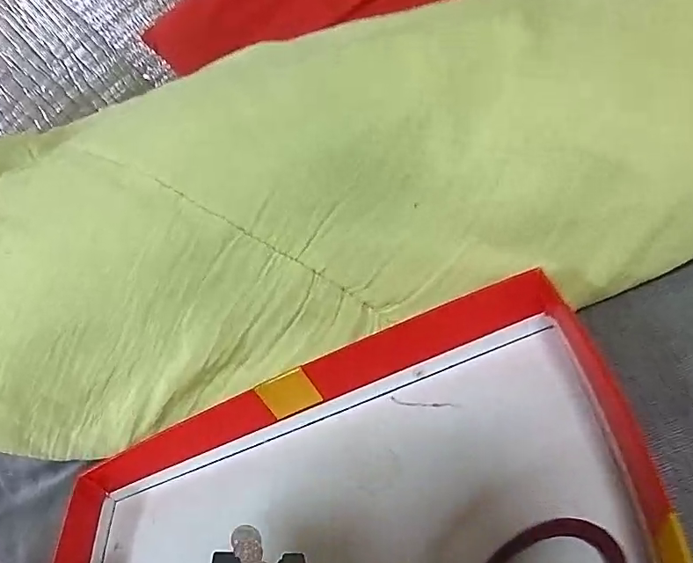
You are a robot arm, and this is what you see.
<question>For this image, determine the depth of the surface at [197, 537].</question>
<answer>The surface at [197, 537] sits about 223 mm away.</answer>
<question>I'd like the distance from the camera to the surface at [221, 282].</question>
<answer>It's roughly 252 mm from the lens.</answer>
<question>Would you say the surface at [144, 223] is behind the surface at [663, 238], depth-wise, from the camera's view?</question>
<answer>Yes</answer>
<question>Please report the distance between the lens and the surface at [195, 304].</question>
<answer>Estimated at 257 mm.</answer>
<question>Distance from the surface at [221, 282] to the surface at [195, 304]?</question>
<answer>They're about 18 mm apart.</answer>
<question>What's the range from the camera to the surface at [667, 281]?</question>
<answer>The depth is 212 mm.</answer>
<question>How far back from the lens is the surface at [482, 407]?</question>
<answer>Close to 204 mm.</answer>
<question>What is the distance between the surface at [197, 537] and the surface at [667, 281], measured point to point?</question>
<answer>Best guess: 247 mm.</answer>
